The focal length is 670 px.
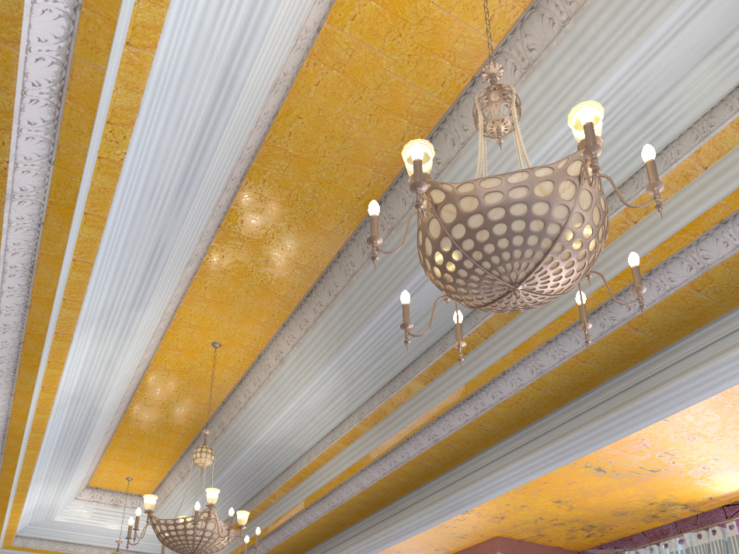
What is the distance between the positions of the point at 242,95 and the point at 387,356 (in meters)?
2.46

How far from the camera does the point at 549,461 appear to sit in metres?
4.65

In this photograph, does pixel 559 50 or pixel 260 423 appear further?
pixel 260 423

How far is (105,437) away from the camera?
25.1ft

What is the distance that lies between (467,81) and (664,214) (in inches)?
54.3

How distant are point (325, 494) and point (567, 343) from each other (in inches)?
136

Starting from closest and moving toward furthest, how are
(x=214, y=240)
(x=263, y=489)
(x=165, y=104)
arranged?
(x=165, y=104)
(x=214, y=240)
(x=263, y=489)

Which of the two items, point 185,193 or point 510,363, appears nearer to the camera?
point 185,193

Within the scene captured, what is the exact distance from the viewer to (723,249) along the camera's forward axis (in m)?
3.72

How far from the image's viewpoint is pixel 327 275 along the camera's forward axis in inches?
220

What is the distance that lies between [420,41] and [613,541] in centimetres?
466

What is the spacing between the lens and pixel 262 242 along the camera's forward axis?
5.36m

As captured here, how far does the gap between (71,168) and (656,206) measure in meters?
2.62

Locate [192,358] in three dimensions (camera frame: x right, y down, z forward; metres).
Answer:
(-1.76, 0.79, 6.64)

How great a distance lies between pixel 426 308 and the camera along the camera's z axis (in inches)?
202

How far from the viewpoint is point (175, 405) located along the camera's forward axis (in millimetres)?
7384

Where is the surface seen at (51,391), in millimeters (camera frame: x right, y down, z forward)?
(-2636, 925, 5476)

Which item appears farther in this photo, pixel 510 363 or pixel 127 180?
pixel 510 363

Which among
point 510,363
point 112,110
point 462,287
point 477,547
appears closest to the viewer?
point 462,287

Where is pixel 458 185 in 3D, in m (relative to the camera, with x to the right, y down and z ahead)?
(0.29, -0.29, 2.37)

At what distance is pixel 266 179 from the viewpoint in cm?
488

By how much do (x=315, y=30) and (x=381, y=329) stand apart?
219cm

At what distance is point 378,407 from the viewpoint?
18.7 ft
